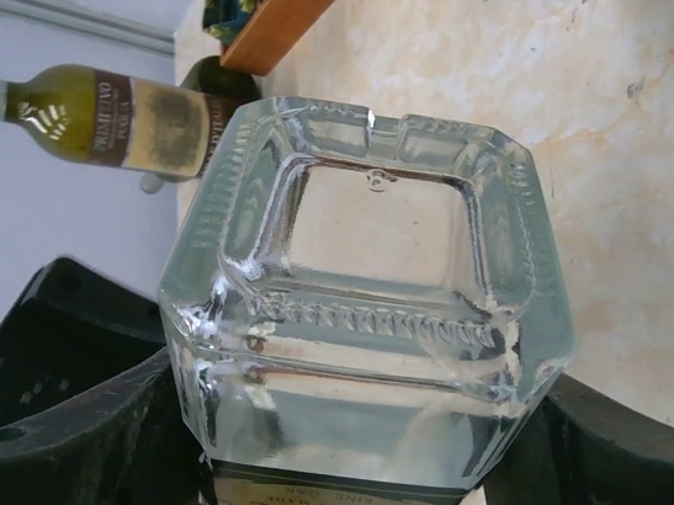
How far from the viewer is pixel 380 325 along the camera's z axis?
0.257ft

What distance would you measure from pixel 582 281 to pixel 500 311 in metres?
0.191

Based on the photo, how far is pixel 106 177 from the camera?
785 mm

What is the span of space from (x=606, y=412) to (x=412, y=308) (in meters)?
0.036

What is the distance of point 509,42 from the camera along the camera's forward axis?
29.2cm

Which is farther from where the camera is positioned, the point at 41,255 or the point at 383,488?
the point at 41,255

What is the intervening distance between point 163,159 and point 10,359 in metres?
0.275

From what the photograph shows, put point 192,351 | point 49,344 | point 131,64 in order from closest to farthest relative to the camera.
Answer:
1. point 192,351
2. point 49,344
3. point 131,64

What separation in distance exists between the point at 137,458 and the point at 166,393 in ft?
0.050

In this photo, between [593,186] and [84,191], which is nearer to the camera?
[593,186]

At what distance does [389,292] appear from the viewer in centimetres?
8.4

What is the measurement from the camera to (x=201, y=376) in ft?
0.261

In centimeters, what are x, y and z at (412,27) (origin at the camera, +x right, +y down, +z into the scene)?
(5.2, -15.4, 36.3)

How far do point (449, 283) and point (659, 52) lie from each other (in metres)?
0.205

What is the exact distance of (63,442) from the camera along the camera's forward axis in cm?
6.8

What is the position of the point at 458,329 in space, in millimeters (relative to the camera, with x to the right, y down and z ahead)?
(18, 11, 78)

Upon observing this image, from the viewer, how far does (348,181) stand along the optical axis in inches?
3.86

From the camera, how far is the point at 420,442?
0.276 ft

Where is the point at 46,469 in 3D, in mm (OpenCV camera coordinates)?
(-31, 24, 59)

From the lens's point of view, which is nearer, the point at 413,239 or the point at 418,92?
the point at 413,239

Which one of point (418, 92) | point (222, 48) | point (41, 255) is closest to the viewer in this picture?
point (418, 92)

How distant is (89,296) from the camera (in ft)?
0.649
